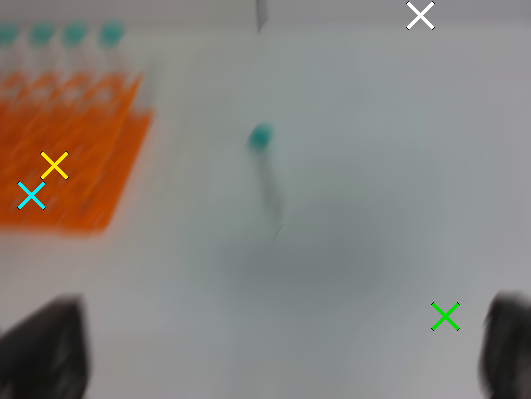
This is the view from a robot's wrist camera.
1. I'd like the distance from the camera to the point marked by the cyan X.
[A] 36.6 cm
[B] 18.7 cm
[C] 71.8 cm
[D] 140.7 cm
[A]
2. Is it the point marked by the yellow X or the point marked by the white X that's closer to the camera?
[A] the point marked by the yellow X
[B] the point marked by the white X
[A]
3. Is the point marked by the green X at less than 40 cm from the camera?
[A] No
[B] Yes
[B]
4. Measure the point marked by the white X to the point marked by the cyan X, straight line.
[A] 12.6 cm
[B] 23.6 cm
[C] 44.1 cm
[C]
